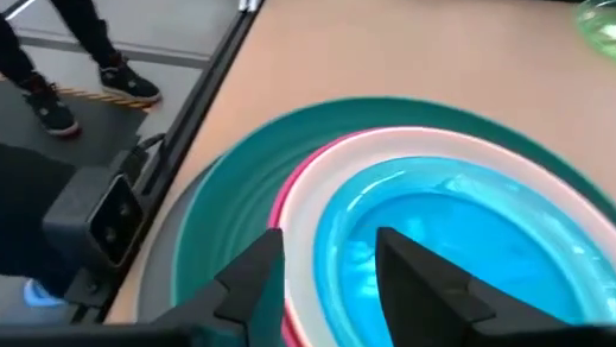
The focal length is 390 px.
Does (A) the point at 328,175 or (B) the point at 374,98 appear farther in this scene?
(B) the point at 374,98

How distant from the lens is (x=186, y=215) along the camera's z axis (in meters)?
0.204

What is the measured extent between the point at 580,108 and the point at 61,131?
156.2 cm

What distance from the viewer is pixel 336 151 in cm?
22.7

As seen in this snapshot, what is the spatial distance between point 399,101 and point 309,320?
0.175 metres

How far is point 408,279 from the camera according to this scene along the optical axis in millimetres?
82

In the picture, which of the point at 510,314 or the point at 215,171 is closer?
the point at 510,314

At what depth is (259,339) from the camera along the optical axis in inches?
2.74

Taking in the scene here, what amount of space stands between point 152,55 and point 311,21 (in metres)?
1.615

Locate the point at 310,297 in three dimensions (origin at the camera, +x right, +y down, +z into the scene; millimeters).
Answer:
(1, 55, 168)

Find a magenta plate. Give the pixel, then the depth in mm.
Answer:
(292, 213), 194 mm

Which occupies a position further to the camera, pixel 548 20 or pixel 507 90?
pixel 548 20

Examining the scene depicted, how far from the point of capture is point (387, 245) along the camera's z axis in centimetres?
9.4

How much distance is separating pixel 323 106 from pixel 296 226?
0.112m

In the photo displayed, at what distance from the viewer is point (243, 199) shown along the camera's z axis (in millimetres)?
239

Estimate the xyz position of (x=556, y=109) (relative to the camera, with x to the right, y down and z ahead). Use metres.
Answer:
(0.219, -0.056, 0.352)

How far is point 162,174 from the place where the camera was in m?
0.278

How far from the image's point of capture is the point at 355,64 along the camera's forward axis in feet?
1.263
